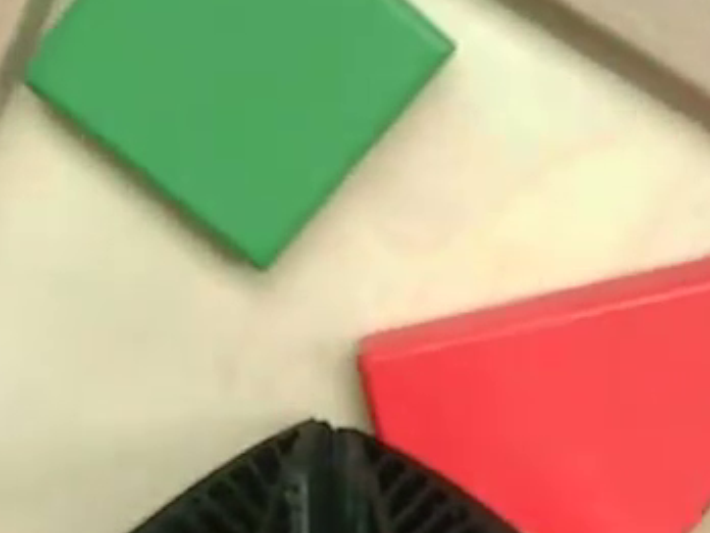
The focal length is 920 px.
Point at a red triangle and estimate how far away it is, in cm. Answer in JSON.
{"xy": [594, 411], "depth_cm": 11.4}
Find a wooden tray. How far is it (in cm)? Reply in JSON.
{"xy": [23, 354], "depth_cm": 11.9}
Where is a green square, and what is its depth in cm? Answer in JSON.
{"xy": [233, 54], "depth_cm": 10.1}
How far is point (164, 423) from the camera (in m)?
0.12
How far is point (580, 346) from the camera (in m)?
0.11
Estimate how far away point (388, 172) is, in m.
0.11
